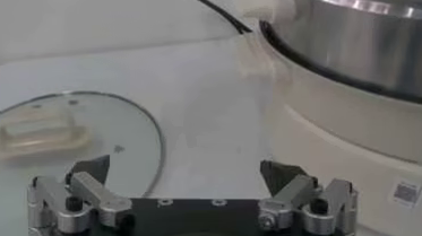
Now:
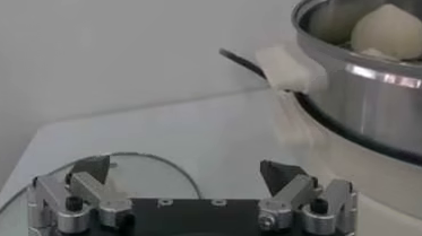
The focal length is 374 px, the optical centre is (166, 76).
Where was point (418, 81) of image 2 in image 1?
[386, 7]
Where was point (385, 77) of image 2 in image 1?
[354, 3]
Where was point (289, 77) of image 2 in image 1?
[255, 5]
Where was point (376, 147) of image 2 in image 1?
[337, 77]
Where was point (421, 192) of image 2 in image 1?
[375, 122]
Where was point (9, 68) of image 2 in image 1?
out of view
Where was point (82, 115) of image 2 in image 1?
[42, 55]
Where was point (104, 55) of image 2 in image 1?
out of view
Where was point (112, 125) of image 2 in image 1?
[74, 66]
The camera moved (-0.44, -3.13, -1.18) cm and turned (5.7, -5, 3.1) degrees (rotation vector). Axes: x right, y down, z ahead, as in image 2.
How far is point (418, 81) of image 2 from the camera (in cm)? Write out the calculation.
Same point in image 1: (386, 7)
Lens distortion: small
Without the rotation = (386, 7) rotated by (-5.7, 5, -3.1) degrees = (425, 29)
Parallax in y = 29 - 81 = -52 px
Pixels from centre = 29 - 76 = -47 px
Depth = (focal length × move down - pixels from centre × move ahead) / parallax = (374 × (-3.13) - (-47) × (-1.18)) / (-52) = (-1170.62 - 55.46) / (-52) = -1226.08 / (-52) = 23.6 cm
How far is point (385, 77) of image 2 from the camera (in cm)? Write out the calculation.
Same point in image 1: (354, 3)
Lens distortion: small
Without the rotation = (354, 3) rotated by (-5.7, 5, -3.1) degrees = (390, 27)
Parallax in y = 27 - 77 = -50 px
Pixels from centre = 27 - 76 = -49 px
Depth = (focal length × move down - pixels from centre × move ahead) / parallax = (374 × (-3.13) - (-49) × (-1.18)) / (-50) = (-1170.62 - 57.82) / (-50) = -1228.44 / (-50) = 24.6 cm
